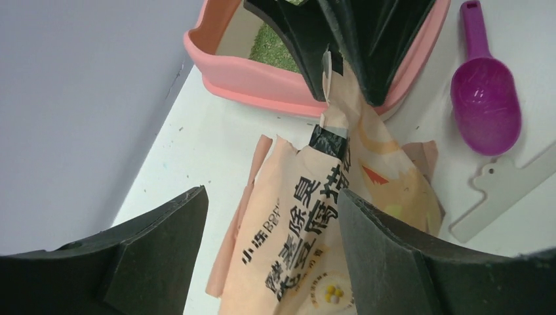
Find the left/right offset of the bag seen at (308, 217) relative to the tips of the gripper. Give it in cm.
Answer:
I'd say 2.5 centimeters right.
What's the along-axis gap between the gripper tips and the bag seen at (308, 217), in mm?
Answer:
Around 21 millimeters forward.
